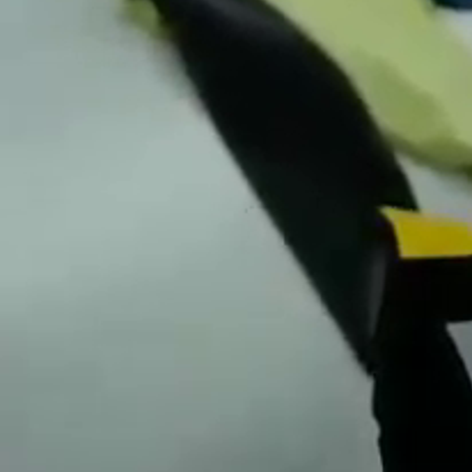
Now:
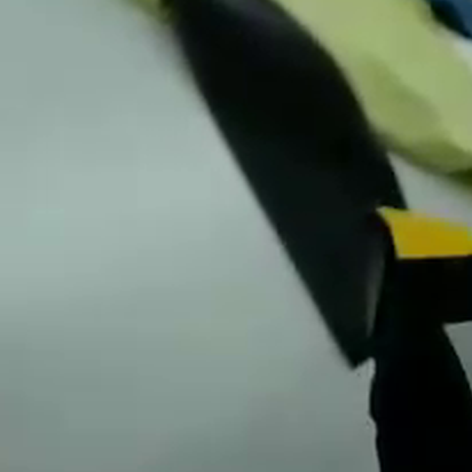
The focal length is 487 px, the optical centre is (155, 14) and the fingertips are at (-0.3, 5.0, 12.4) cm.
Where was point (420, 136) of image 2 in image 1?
[426, 134]
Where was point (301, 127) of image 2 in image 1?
[306, 134]
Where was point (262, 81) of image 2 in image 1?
[261, 85]
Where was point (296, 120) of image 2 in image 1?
[301, 128]
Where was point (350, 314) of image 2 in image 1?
[354, 315]
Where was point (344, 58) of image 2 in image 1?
[344, 57]
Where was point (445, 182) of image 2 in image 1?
[452, 177]
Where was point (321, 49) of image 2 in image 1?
[320, 49]
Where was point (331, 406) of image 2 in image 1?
[333, 407]
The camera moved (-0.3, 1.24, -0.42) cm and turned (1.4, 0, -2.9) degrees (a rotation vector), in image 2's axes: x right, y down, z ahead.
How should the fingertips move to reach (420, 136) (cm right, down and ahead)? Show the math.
Match in image 1: (426, 134)
Lens distortion: too large to triangulate
Depth by eye ≈ 27.2 cm
Right of the camera ≈ 17.0 cm
Down from the camera ≈ 7.8 cm
From the fingertips = (right, down, depth) - fingertips = (17.0, 7.8, 27.2) - (-0.3, 5.0, 12.4) = (17.3, 2.8, 14.8) cm
Between the fingers? no
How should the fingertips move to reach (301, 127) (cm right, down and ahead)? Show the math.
Match in image 1: (306, 134)
Lens distortion: large, but it has little effect on this depth
Without the rotation = (306, 134) rotated by (-1.4, 0, 2.9) degrees = (300, 154)
Disparity in y = 154 - 127 = 27 px
Pixels from centre = 154 - 14 = 140 px
Depth = (focal length × move down - pixels from centre × move ahead) / disparity = (487 × 1.24 - 140 × (-0.42)) / 27 = (603.88 - (-58.8)) / 27 = 662.68 / 27 = 24.5 cm
Right of the camera ≈ 7.7 cm
Down from the camera ≈ 6.0 cm
From the fingertips = (right, down, depth) - fingertips = (7.7, 6.0, 24.5) - (-0.3, 5.0, 12.4) = (8.0, 1.0, 12.1) cm
Between the fingers? no
